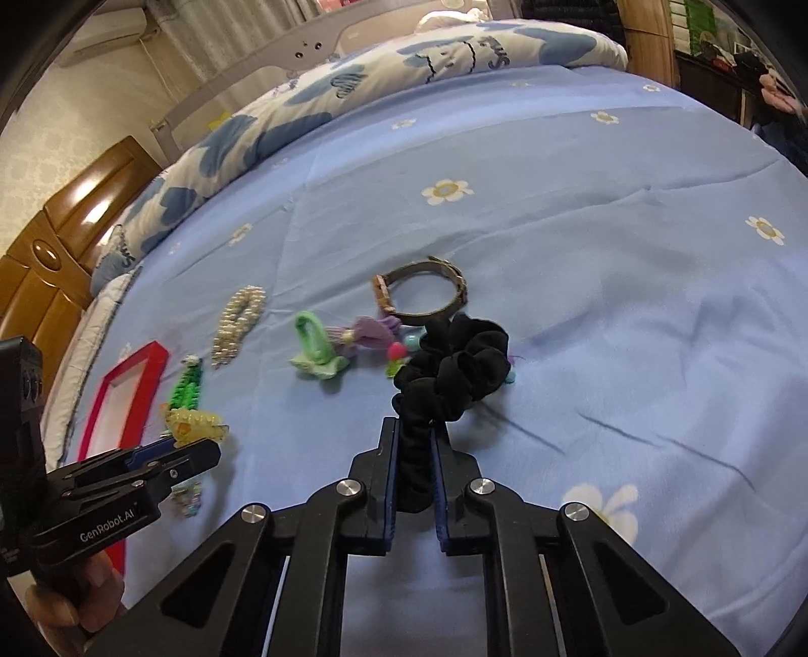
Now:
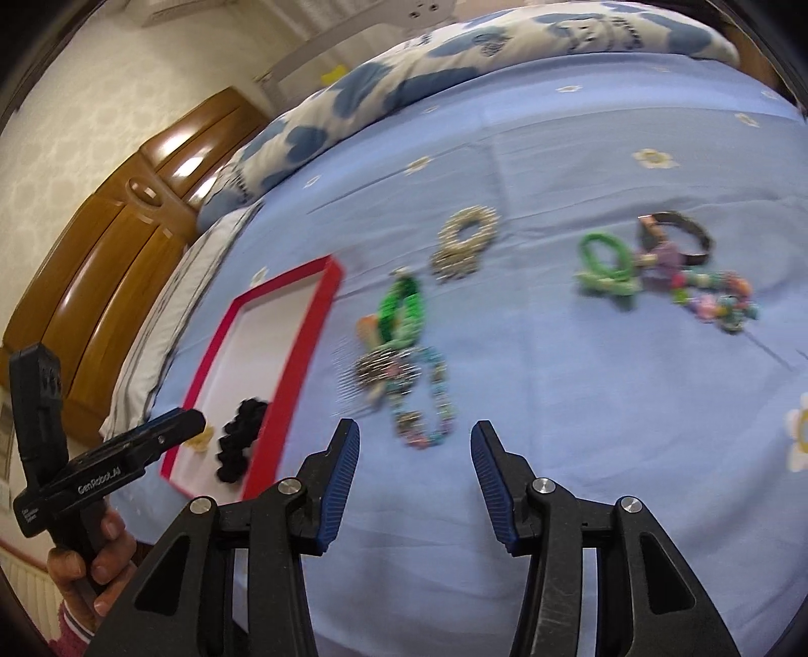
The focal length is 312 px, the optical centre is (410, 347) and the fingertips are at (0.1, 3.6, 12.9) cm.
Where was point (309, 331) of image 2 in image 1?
[137, 414]
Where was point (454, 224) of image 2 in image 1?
[231, 307]
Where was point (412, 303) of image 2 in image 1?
[186, 392]
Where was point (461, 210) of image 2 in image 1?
[237, 293]
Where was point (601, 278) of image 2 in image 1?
[305, 362]
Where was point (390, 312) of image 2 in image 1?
[174, 400]
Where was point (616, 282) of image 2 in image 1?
[317, 365]
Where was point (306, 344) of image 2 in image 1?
[135, 426]
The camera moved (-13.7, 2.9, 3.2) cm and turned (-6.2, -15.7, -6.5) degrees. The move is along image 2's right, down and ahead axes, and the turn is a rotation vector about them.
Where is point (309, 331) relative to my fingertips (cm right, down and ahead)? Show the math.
Same point in image 1: (137, 414)
Lens distortion: too large to triangulate
Depth by eye ≈ 28.7 cm
Right of the camera ≈ -9.7 cm
Down from the camera ≈ -1.6 cm
From the fingertips = (right, down, depth) − fingertips = (-9.7, -1.6, 28.7) − (0.1, 3.6, 12.9) = (-9.8, -5.2, 15.8) cm
Is that point where the fingertips would close? no
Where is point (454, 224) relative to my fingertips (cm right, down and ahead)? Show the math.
Same point in image 1: (231, 307)
Lens distortion: too large to triangulate
Depth by eye ≈ 28.3 cm
Right of the camera ≈ 4.2 cm
Down from the camera ≈ -11.9 cm
From the fingertips = (right, down, depth) − fingertips = (4.2, -11.9, 28.3) − (0.1, 3.6, 12.9) = (4.1, -15.5, 15.4) cm
Is that point where the fingertips would close? no
